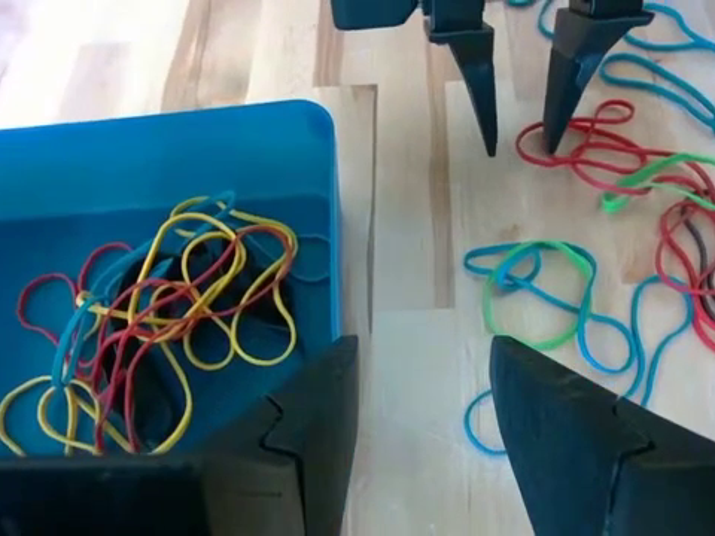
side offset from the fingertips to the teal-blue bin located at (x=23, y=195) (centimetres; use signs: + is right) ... -21.2
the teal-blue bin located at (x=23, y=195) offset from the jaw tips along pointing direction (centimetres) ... 16.9
